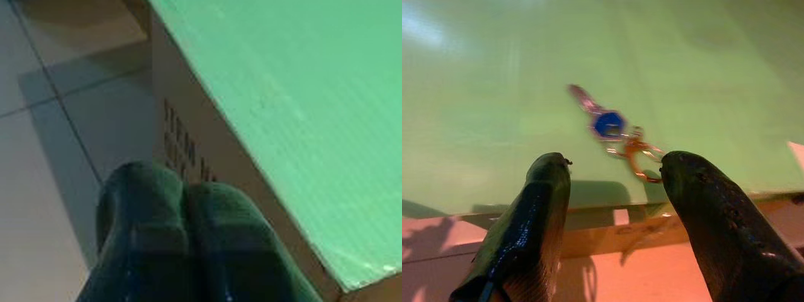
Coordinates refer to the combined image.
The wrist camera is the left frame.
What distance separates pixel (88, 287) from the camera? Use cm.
Approx. 7.1 centimetres
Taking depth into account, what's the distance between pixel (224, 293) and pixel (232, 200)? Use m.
Approx. 0.019 metres
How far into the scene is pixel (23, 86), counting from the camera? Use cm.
Approx. 101.6 centimetres
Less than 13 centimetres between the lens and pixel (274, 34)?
No
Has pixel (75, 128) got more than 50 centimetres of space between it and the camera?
Yes
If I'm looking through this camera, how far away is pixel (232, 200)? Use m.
Approx. 0.083 metres
